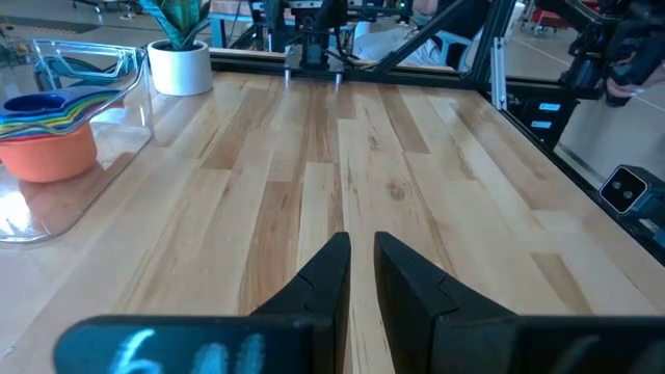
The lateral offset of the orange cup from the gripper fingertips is 0.30 m left.
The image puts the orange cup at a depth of 0.34 m.
